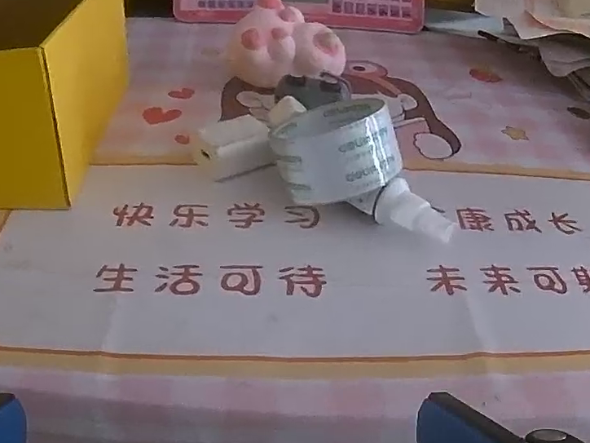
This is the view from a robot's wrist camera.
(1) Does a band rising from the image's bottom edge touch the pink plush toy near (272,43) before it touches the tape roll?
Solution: No
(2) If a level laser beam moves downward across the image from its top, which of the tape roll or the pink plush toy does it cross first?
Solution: The pink plush toy
